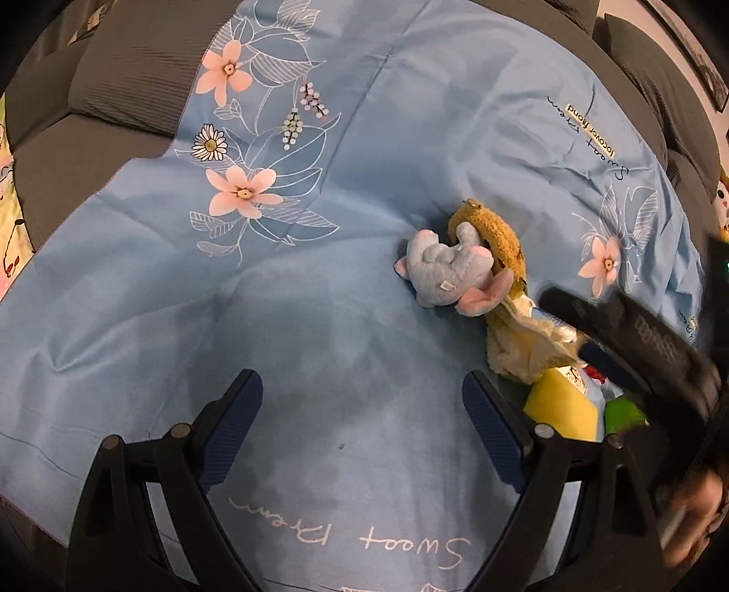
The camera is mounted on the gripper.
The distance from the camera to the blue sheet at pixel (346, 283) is 26.2 cm.
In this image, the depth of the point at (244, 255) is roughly 24.3 cm.
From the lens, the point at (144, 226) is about 21.1 cm away.
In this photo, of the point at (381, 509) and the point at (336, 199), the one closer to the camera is the point at (381, 509).
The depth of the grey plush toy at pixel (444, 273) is 24.9 cm.
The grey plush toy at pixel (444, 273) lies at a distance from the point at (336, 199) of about 18.1 cm.
